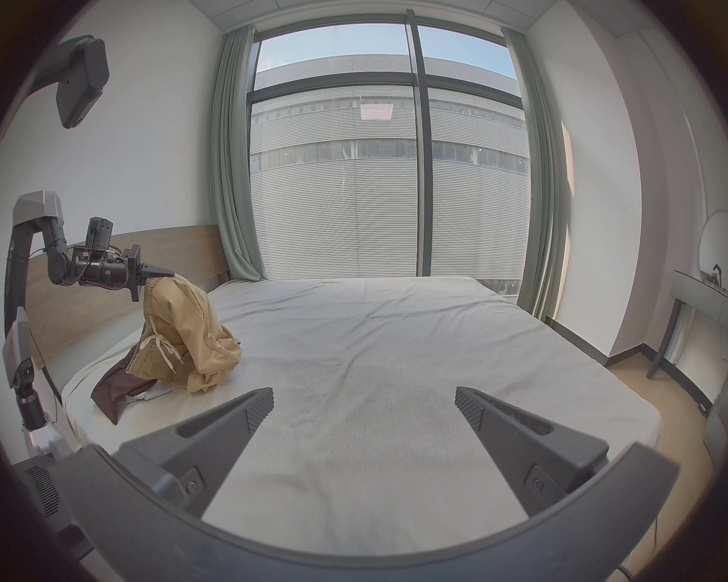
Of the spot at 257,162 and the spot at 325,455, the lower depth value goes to the spot at 325,455.
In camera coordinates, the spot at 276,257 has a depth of 5 ft.
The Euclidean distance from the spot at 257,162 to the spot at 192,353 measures 5 ft.
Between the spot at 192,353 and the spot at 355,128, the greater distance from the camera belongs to the spot at 355,128.
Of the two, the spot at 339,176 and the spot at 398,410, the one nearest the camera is the spot at 398,410.
